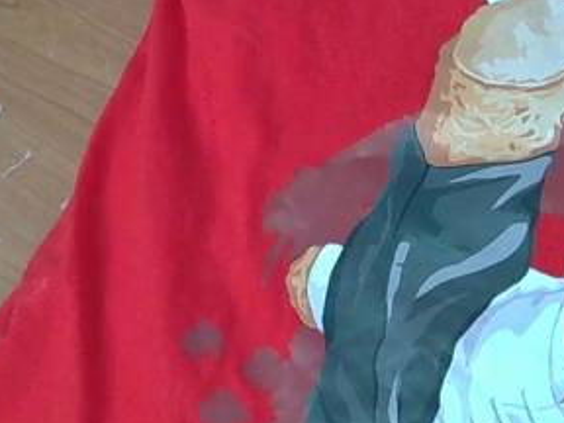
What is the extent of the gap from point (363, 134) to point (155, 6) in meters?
0.109

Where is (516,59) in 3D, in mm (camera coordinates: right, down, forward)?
(82, -53, 269)

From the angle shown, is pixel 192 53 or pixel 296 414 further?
pixel 192 53

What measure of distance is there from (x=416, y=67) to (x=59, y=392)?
20.4 cm

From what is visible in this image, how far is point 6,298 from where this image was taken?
0.357 m

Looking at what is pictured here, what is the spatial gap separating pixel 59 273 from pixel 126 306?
3.2 cm

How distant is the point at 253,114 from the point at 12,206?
0.140 meters

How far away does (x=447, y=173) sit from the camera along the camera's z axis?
280mm

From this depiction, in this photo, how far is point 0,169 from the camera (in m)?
0.376

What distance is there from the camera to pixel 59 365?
13.06 inches

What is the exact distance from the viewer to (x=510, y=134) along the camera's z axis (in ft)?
0.889

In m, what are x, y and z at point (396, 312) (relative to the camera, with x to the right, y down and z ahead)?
(0.042, 0.037, 0.282)

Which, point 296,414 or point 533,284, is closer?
point 533,284

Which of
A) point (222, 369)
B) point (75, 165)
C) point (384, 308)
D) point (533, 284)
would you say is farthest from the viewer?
point (75, 165)

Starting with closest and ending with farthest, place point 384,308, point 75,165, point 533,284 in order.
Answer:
point 533,284 → point 384,308 → point 75,165

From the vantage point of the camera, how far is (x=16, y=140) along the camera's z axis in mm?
373

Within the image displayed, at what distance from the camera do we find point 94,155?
33.3cm

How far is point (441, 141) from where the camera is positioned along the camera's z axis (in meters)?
0.281

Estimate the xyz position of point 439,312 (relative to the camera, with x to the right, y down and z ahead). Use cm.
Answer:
(5.6, 3.6, 27.6)

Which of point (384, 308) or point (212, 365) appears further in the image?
point (212, 365)

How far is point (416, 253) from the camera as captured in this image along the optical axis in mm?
281

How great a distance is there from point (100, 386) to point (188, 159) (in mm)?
105

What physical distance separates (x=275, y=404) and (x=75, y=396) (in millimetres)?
91
